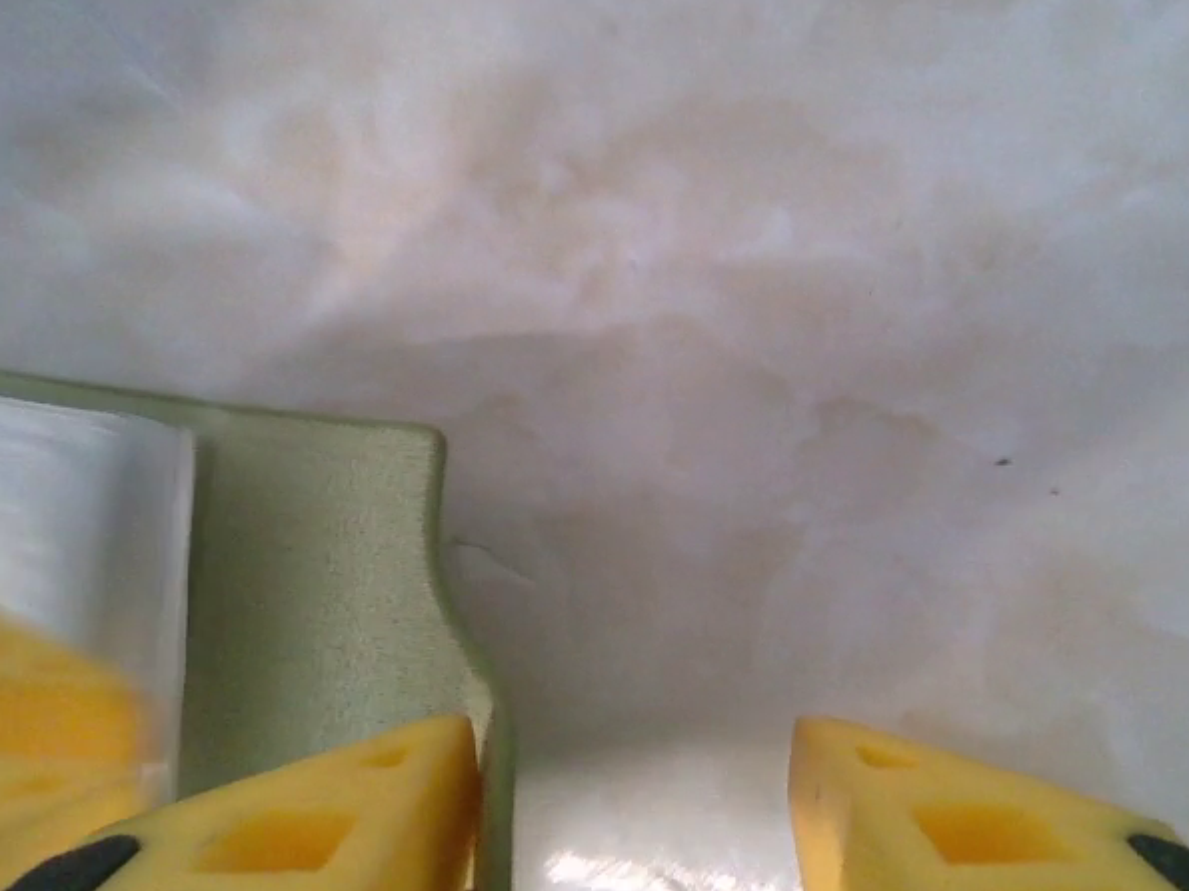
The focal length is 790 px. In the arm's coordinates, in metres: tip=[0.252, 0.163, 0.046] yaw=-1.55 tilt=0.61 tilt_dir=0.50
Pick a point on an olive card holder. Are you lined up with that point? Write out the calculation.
Olive card holder: pixel (314, 574)
Going straight down, the gripper lands at: (704, 692)
Error right in the picture ~ -0.071 m
Error up in the picture ~ 0.019 m
Picture right, in the arm's axes = (cos(yaw), sin(yaw)) = (cos(-1.55), sin(-1.55)) = (0.021, -1.000)
Picture up, in the arm's axes = (-sin(yaw), cos(yaw)) = (1.000, 0.021)
Move = error right * picture right + error up * picture up = -0.071 * (0.021, -1.000) + 0.019 * (1.000, 0.021) = (0.018, 0.071) m
New position = tip + move = (0.252, 0.163) + (0.018, 0.071) = (0.270, 0.234) m
Length of the move = sqrt(0.018**2 + 0.071**2) = 0.073 m
Lined up (within 0.02 m)? 0.073 >= 0.02, so no
